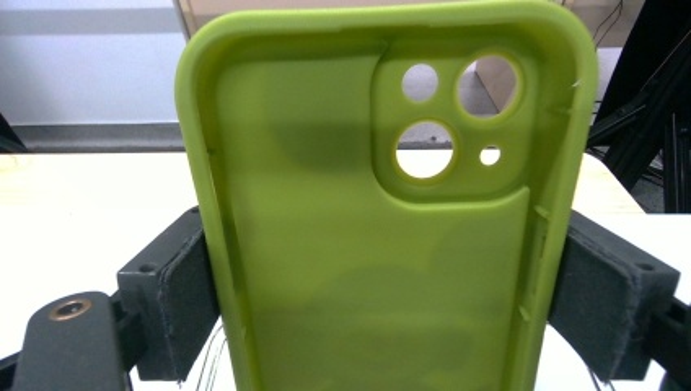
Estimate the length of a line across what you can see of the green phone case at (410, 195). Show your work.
Physical span ≈ 7.7 cm
Edge pixels: (198, 195), (572, 195)
Span in pixels = 572 − 198 = 374 px
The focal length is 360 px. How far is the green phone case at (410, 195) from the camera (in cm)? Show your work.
Depth = focal length × physical span ÷ span in pixels = 360 × 7.7 ÷ 374 = 7.4 cm
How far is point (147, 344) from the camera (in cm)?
6.7
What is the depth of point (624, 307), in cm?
6.5
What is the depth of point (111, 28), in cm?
114.7
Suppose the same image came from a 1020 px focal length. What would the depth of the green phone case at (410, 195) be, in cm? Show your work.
Depth = focal length × physical span ÷ span in pixels = 1020 × 7.7 ÷ 374 = 21.0 cm
